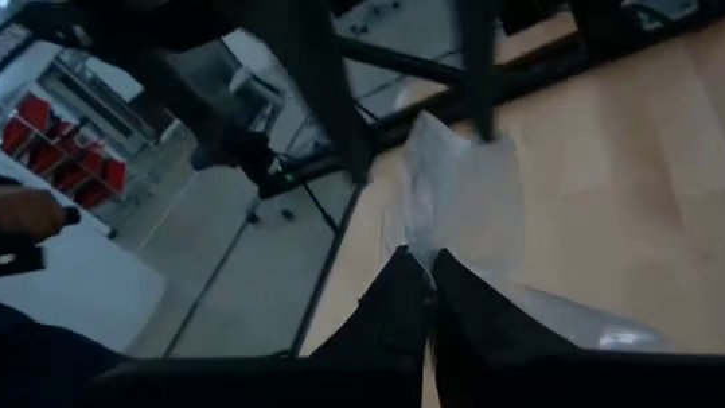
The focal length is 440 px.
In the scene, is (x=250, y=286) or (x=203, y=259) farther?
(x=203, y=259)

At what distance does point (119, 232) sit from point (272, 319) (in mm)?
2785

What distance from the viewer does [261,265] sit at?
2.272 meters

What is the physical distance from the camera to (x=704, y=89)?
380mm

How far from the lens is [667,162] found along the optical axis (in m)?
0.354

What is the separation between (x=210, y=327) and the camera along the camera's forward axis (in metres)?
2.190

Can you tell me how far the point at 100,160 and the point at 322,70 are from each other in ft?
14.219

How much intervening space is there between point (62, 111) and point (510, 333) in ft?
14.581

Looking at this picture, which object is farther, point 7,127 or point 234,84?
point 7,127

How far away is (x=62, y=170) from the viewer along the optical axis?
3627 millimetres

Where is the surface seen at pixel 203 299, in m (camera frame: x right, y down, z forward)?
(-0.864, 0.521, 2.432)

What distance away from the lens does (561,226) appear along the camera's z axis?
0.378 metres

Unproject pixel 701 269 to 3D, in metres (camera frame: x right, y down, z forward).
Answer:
(0.227, 0.044, 0.283)

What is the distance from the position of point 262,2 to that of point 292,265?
2011mm

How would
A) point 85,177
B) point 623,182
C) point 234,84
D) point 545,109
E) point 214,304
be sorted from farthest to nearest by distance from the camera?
point 85,177 → point 214,304 → point 234,84 → point 545,109 → point 623,182

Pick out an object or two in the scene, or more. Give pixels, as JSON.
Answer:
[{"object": "clear crinkly plastic bag", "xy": [462, 195]}]

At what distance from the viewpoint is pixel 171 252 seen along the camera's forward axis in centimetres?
316.1

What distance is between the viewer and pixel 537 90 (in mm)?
541
